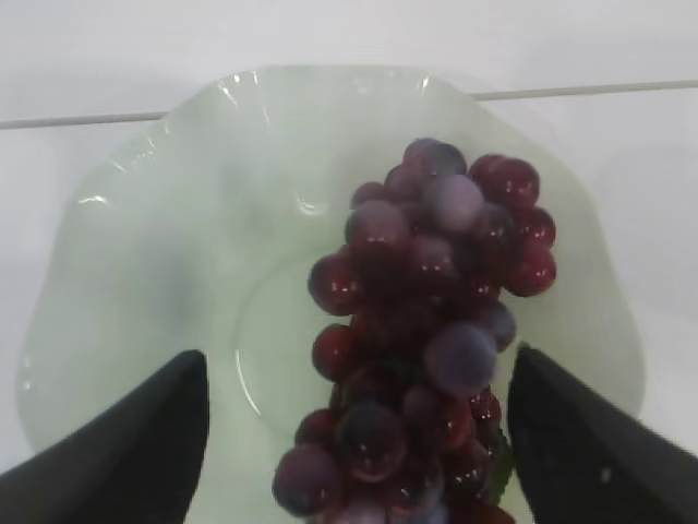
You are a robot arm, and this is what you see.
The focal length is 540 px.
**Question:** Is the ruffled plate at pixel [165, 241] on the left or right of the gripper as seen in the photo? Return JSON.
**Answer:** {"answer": "left"}

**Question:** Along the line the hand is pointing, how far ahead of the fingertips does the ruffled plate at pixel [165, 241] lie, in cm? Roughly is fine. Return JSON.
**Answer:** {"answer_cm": 11}

